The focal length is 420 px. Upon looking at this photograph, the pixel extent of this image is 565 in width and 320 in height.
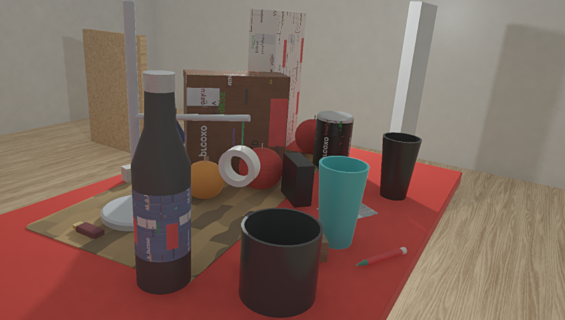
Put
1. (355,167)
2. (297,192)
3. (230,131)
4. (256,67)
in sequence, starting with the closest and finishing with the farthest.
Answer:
(355,167) → (297,192) → (230,131) → (256,67)

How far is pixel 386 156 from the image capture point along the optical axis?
722 millimetres

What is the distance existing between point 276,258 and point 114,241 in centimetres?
25.1

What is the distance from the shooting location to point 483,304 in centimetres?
158.3

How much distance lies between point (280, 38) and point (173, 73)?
457mm

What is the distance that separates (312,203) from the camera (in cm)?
70.4

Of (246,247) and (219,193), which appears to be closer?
(246,247)

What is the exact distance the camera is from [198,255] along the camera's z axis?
0.53 meters

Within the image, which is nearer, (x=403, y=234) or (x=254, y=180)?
(x=403, y=234)

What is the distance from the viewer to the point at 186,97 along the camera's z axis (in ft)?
2.31

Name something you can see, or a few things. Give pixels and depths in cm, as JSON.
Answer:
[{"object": "box", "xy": [238, 100], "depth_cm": 73.2}, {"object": "cup", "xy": [398, 164], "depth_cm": 71.2}]

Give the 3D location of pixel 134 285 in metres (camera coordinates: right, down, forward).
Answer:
(-0.163, 0.138, 0.469)

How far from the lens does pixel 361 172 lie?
53.0 cm

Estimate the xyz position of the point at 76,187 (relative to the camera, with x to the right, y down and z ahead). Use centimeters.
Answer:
(-112.6, 14.8, 232.2)

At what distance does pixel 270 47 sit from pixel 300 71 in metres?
0.19

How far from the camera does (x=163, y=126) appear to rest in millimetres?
409

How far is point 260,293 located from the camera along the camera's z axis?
1.407ft

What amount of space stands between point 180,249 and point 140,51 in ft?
7.95
